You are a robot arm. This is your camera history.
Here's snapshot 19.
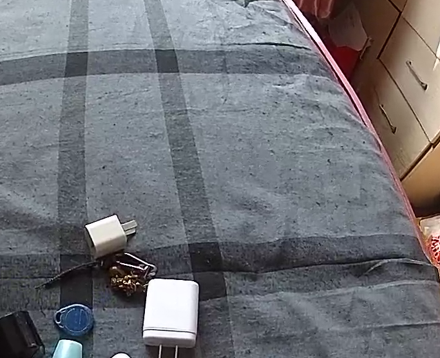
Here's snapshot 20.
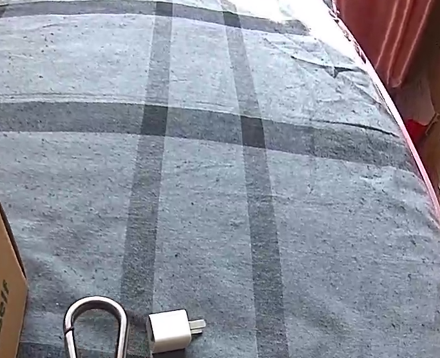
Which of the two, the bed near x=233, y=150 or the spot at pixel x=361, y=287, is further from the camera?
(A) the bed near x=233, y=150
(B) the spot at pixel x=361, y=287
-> (A)
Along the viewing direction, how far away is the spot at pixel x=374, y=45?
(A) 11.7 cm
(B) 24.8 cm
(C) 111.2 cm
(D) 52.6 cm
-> (C)
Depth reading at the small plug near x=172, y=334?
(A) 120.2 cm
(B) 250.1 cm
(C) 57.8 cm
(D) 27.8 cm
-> (D)
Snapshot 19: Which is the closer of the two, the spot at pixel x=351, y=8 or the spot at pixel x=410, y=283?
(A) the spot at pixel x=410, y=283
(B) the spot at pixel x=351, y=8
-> (A)
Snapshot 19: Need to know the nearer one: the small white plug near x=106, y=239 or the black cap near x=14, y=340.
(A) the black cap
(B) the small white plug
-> (A)
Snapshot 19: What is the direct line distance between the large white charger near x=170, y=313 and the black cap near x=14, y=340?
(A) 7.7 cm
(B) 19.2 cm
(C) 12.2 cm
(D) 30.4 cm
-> (C)
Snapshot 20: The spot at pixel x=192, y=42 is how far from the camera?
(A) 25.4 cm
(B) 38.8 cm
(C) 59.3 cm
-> (C)
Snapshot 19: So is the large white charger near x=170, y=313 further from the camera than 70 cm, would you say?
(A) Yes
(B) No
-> (B)
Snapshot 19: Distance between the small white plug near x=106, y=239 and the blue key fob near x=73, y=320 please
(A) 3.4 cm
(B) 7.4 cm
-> (B)
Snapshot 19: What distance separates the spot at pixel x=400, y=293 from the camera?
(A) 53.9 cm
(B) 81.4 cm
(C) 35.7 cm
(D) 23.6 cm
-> (C)
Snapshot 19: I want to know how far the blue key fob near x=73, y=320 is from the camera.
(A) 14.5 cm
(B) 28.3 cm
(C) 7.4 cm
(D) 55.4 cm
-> (B)
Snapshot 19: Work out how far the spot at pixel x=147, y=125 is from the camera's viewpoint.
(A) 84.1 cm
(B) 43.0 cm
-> (B)
